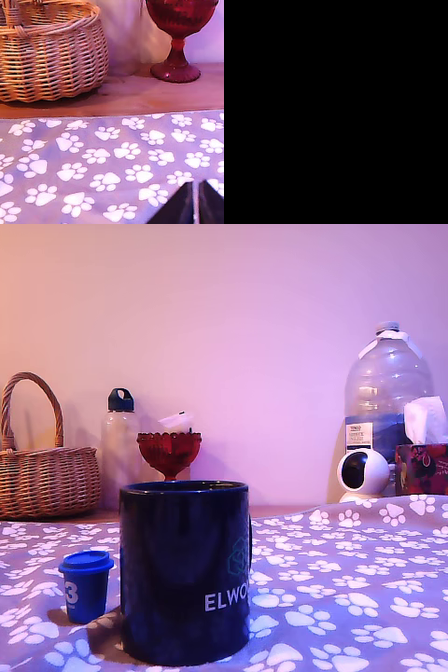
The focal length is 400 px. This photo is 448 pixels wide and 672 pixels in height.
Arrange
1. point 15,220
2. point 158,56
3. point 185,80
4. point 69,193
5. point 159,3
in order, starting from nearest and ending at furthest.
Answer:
point 15,220 < point 69,193 < point 159,3 < point 185,80 < point 158,56

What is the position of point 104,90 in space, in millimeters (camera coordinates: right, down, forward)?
(-10, -29, 573)

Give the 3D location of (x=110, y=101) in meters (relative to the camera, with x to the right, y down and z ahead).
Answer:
(-0.002, -0.014, 0.550)

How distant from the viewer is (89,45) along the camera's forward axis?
1.688ft

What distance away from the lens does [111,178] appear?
37.2 cm

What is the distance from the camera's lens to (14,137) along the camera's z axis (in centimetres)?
42.4

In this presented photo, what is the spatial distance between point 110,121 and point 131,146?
5.0 centimetres

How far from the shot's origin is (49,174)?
0.38 meters

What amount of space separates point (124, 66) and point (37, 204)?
315mm

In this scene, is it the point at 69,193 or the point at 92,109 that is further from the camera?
the point at 92,109

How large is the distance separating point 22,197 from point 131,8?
322mm

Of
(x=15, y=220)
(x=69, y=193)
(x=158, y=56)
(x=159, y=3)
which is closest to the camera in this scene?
(x=15, y=220)

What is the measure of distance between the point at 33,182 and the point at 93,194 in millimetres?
53

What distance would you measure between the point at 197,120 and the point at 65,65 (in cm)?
17.3

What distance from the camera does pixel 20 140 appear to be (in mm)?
420

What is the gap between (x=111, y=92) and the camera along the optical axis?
57.1 cm

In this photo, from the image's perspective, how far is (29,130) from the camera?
436 mm

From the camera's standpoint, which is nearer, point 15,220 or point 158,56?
point 15,220

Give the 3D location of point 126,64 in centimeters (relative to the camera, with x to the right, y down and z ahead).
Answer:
(2.2, -7.2, 61.1)

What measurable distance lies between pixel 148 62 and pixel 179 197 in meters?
0.56

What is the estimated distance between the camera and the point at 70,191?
359 millimetres

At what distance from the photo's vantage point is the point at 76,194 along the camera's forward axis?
0.35 metres
